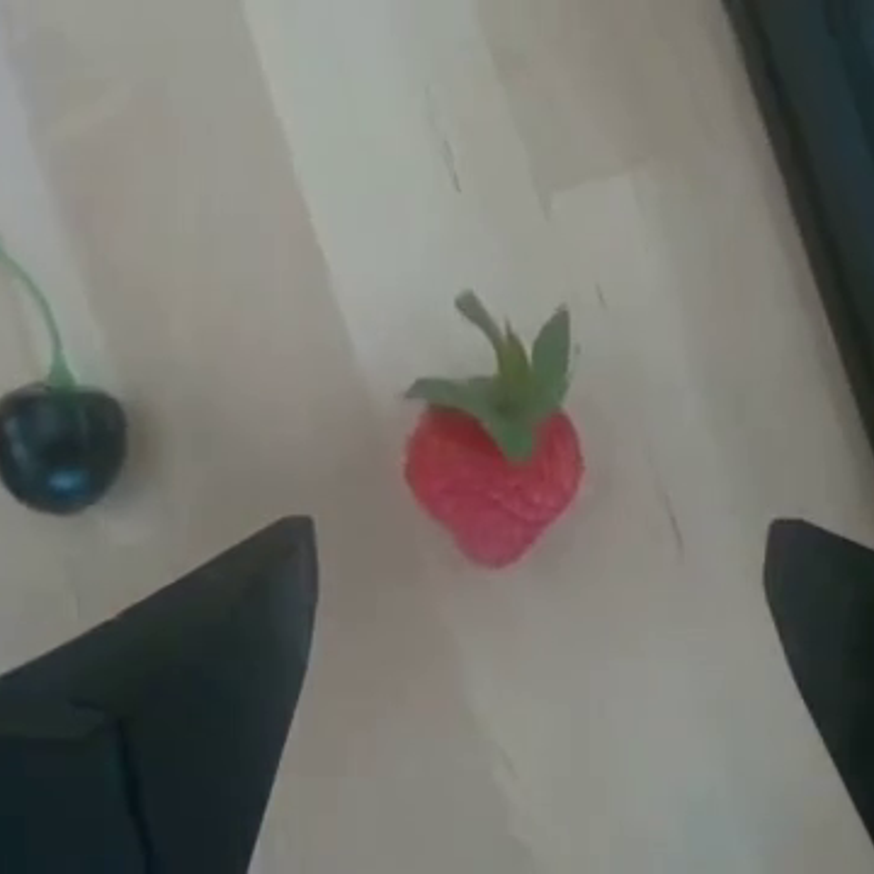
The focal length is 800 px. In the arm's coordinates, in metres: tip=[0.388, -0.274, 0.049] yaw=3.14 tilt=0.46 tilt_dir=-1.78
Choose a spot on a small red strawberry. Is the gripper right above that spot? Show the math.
Small red strawberry: pixel (494, 460)
Where the gripper would land: (483, 554)
Gap right in the image ≈ 0.000 m
Gap up in the image ≈ 0.017 m
Image right, in the arm's axes = (cos(yaw), sin(yaw)) = (cos(3.14), sin(3.14)) = (-1.000, 0.002)
Image up, in the arm's axes = (-sin(yaw), cos(yaw)) = (-0.002, -1.000)
Move = gap right × image right + gap up × image up = 0.000 × (-1.000, 0.002) + 0.017 × (-0.002, -1.000) = (0.000, -0.017) m
New position = tip + move = (0.388, -0.274) + (0.000, -0.017) = (0.388, -0.291) m
Length of the move = √(0.000² + (-0.017)²) = 0.017 m
Lined up (within 0.02 m)? 0.017 < 0.02, so yes
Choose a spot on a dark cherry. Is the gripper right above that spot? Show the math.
Dark cherry: pixel (57, 426)
Where the gripper would land: (483, 554)
Gap right in the image ≈ -0.078 m
Gap up in the image ≈ 0.023 m
Image right, in the arm's axes = (cos(yaw), sin(yaw)) = (cos(3.14), sin(3.14)) = (-1.000, 0.002)
Image up, in the arm's axes = (-sin(yaw), cos(yaw)) = (-0.002, -1.000)
Move = gap right × image right + gap up × image up = -0.078 × (-1.000, 0.002) + 0.023 × (-0.002, -1.000) = (0.078, -0.023) m
New position = tip + move = (0.388, -0.274) + (0.078, -0.023) = (0.466, -0.297) m
Length of the move = √(0.078² + (-0.023)²) = 0.081 m
Lined up (within 0.02 m)? 0.081 ≥ 0.02, so no
